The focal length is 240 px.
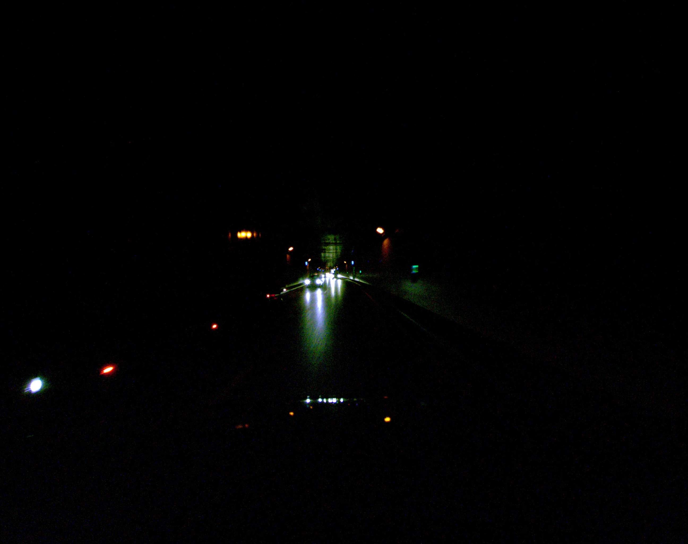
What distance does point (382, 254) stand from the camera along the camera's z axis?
1757cm

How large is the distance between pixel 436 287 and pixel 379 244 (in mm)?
11928

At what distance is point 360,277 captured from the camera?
35.4 meters

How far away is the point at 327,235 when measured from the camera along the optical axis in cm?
1924

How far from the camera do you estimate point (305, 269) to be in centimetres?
4277

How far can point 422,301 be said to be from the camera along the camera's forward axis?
341 inches

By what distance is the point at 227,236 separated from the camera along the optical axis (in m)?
4.48

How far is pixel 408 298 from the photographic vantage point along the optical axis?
10720mm

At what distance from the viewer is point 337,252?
117 ft

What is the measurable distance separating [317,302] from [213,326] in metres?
9.63

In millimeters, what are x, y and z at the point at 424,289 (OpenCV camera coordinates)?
(2788, 527, 8472)

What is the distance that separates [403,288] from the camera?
11573 millimetres

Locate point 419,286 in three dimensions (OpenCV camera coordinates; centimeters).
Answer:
(279, 43, 905)

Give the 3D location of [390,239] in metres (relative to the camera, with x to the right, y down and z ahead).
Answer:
(2.72, -2.15, 14.66)
